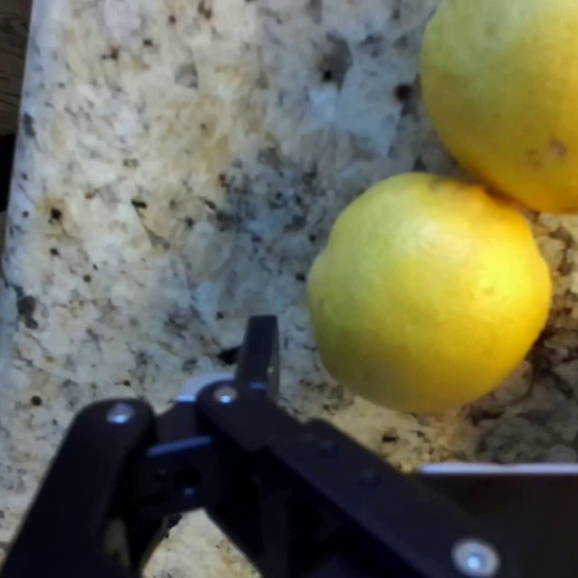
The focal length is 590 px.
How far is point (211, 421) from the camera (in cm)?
10.8
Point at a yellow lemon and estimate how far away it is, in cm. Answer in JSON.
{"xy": [428, 294], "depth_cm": 13.3}
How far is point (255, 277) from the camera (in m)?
0.194
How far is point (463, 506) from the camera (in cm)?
8.9
